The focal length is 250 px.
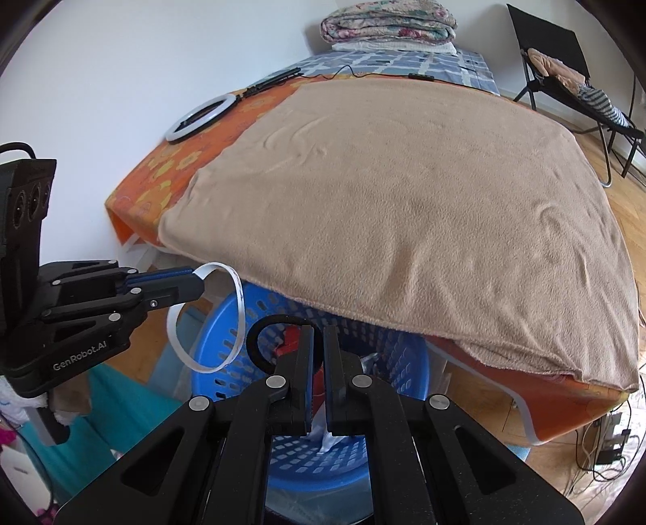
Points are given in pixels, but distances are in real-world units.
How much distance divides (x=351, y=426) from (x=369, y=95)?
51.6 cm

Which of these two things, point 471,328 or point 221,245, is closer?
point 471,328

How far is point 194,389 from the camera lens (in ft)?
0.740

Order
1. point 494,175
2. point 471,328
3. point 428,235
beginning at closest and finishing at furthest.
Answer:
point 471,328 < point 428,235 < point 494,175

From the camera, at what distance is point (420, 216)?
0.216m

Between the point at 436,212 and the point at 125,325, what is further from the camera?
the point at 436,212

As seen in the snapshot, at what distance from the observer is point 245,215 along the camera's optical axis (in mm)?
272

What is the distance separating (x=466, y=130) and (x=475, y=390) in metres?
0.452

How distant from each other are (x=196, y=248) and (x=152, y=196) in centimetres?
26.4

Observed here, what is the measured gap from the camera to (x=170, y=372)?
51.2 cm

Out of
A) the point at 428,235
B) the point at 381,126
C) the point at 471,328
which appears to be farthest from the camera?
the point at 381,126

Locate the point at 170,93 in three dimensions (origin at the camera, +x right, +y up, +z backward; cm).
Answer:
(-51.6, 61.1, -59.0)

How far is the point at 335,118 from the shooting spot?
14.05 inches

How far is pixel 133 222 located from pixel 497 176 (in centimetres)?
64.6

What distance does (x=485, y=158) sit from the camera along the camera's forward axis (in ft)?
0.796

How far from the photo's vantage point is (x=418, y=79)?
46.1 centimetres

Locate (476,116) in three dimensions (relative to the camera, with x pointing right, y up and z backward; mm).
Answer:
(272, 261, -302)

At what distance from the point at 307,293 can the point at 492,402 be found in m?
0.436

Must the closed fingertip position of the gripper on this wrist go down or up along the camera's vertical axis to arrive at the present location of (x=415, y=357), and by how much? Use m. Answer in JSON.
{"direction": "down", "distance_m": 0.048}

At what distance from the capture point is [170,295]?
140 mm

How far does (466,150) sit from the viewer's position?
0.840ft

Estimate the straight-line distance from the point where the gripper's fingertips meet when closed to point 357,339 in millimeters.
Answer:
301

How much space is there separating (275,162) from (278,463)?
0.371m

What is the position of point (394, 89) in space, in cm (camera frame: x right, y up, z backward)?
(15.8, 37.1, -39.8)

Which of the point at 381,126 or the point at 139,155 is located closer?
the point at 381,126

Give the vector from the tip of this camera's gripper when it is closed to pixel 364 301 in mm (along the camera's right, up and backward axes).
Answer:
(35, 11, -59)

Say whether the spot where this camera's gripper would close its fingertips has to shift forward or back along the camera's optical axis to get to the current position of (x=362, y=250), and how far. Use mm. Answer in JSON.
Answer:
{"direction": "forward", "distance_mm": 82}
